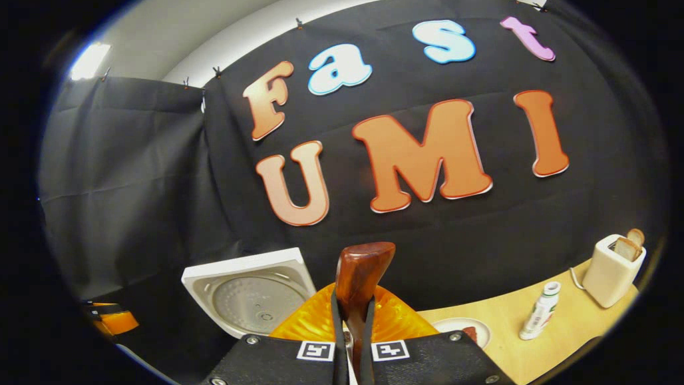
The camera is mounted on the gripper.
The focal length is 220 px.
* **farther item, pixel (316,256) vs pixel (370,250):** pixel (316,256)
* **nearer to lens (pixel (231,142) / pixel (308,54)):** pixel (308,54)
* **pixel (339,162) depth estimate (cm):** 69
